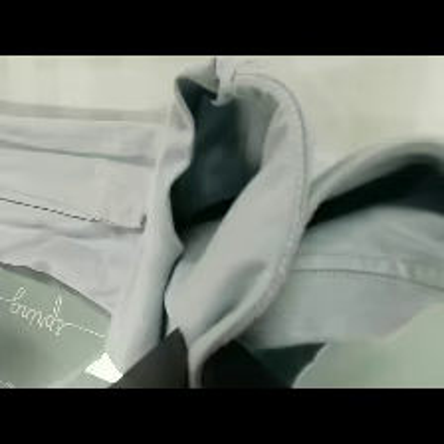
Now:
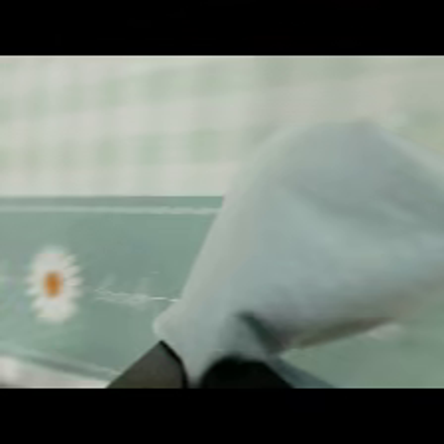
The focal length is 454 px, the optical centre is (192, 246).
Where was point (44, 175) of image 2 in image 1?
out of view
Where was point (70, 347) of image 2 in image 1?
out of view
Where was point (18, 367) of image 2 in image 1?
out of view
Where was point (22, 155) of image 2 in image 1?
out of view
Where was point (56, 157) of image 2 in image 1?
out of view
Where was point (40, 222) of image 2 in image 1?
out of view
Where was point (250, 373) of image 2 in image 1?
on the gripper
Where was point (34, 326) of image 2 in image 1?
out of view
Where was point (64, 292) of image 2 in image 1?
out of view
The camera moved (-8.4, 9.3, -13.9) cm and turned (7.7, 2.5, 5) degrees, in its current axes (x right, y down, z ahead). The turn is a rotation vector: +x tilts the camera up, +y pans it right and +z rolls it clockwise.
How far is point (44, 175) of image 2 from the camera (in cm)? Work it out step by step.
Same point in image 1: out of view, so can't triangulate
Estimated depth: about 69.6 cm
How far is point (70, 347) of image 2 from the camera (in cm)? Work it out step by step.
Same point in image 1: out of view, so can't triangulate
Estimated depth: about 69.6 cm
